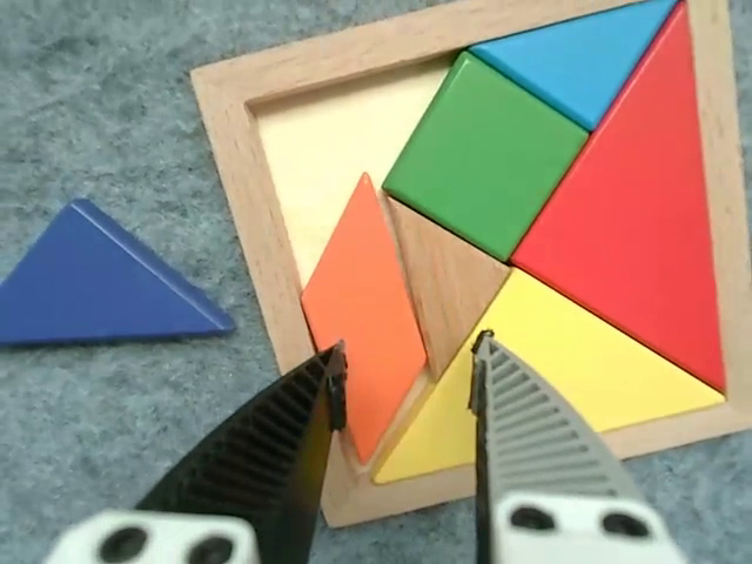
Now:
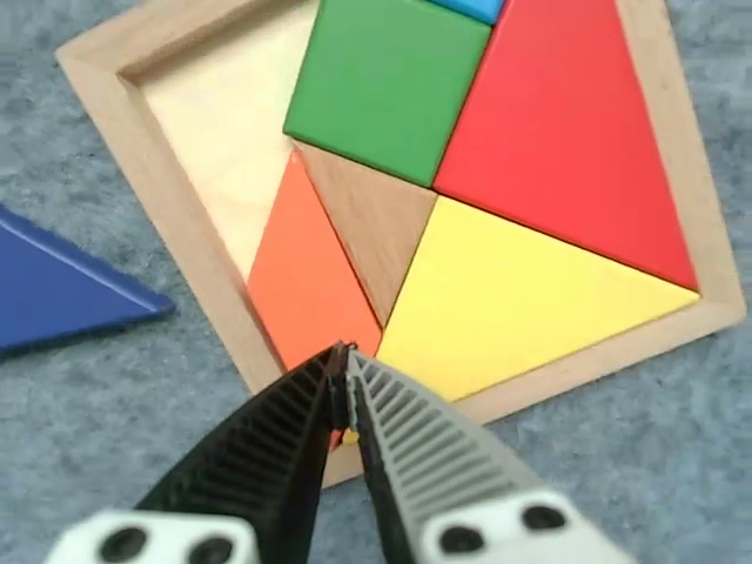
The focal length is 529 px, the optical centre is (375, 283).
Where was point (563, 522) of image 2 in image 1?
on the gripper
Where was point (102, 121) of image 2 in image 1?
[217, 143]
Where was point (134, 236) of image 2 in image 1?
[211, 252]
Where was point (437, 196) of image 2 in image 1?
[513, 269]
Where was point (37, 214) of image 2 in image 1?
[122, 215]
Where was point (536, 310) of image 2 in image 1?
[580, 388]
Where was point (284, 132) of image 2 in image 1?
[383, 187]
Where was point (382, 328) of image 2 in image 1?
[435, 382]
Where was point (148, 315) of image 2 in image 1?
[212, 330]
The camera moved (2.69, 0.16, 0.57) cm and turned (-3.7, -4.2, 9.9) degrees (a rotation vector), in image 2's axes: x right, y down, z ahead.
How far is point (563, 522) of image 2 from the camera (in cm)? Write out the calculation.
In image 1: it moves with the camera, so can't triangulate
Depth by eye ≈ 7.4 cm
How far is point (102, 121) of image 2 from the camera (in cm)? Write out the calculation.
In image 1: (217, 143)
Lens distortion: small
Without the rotation = (217, 143) rotated by (3.7, 4.2, -9.9) degrees = (231, 135)
Shift in x = 231 - 102 = 129 px
Pixels from centre = 231 - 375 = -144 px
Depth = (focal length · move right - pixels from centre · move ahead) / shift = (529 · 2.69 - (-144) · 0.57) / 129 = (1423.01 - (-82.08)) / 129 = 1505.09 / 129 = 11.7 cm
